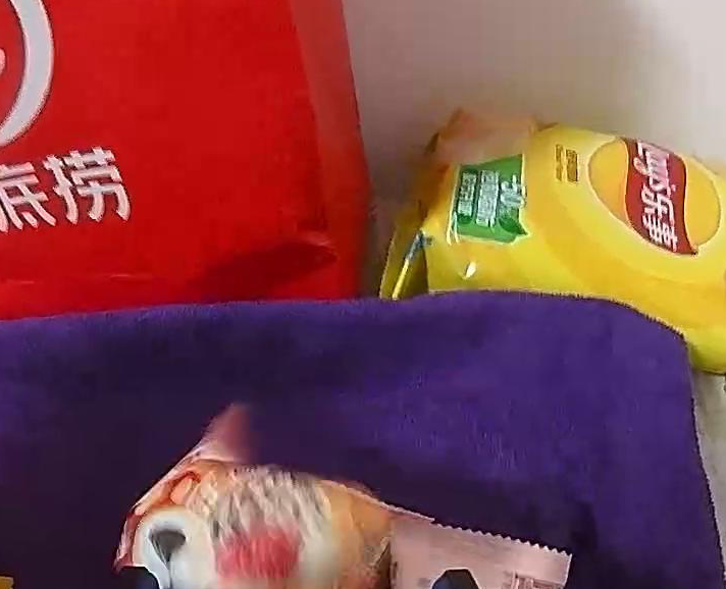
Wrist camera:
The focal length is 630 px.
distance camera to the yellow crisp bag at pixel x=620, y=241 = 0.23 m.
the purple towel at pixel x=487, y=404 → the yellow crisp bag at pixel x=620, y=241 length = 0.08 m.
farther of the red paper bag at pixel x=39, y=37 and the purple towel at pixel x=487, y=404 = The purple towel.
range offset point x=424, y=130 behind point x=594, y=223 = 0.07 m.
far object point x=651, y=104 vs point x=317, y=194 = Point x=651, y=104.
